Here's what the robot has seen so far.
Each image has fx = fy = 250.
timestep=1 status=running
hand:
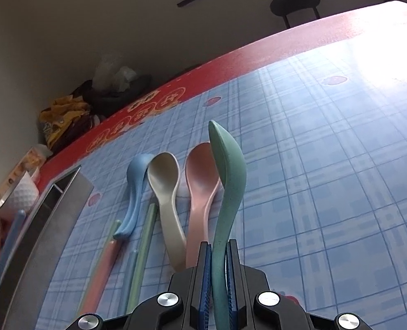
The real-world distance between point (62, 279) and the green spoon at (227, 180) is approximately 9.4in.
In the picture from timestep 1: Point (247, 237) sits 6.4in from the camera.
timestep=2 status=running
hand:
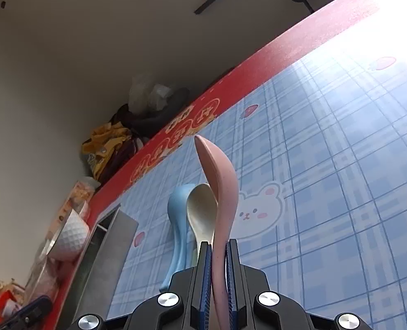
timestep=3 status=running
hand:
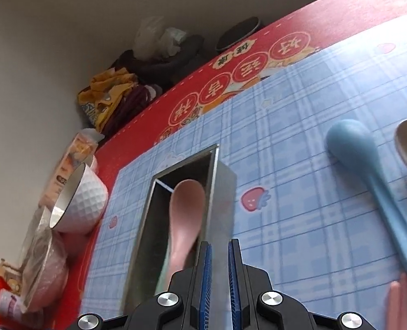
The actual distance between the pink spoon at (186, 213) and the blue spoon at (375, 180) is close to 6.5in.
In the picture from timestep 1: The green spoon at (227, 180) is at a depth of 5.1in.
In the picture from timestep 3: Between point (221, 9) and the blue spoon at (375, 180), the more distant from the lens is point (221, 9).
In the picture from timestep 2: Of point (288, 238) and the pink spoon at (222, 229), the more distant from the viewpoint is point (288, 238).
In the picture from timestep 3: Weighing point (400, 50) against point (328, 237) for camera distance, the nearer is point (328, 237).
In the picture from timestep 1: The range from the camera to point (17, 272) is 10.7in.
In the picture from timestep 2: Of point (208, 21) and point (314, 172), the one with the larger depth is point (208, 21).
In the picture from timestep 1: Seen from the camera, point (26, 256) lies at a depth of 11.7in.
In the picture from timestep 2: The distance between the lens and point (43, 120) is 42.6in.
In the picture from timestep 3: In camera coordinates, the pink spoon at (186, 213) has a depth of 9.3in.
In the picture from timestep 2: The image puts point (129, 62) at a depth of 50.4in.
